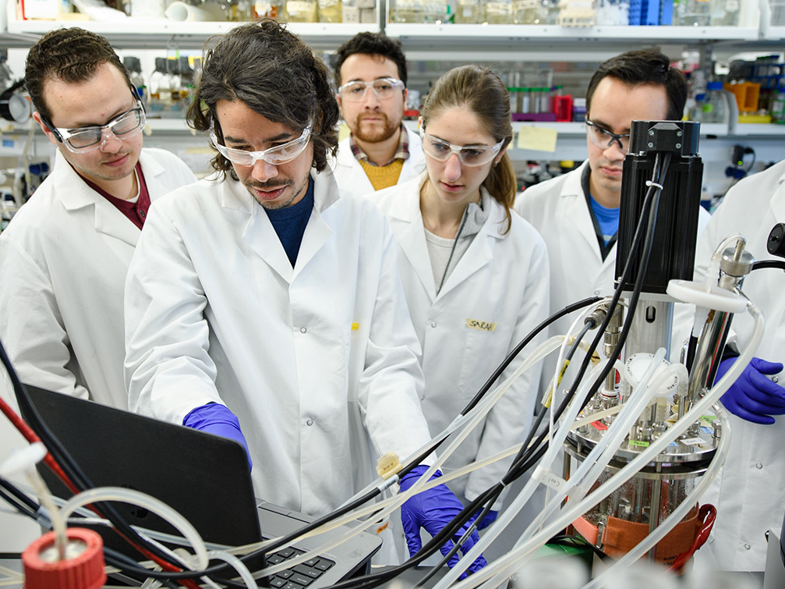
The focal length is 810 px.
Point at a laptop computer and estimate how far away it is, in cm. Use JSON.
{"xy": [192, 494], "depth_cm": 64.5}
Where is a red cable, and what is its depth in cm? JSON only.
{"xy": [54, 463], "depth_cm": 54.4}
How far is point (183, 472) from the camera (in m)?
0.639
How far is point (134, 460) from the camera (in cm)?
66.6
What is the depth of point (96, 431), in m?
0.679
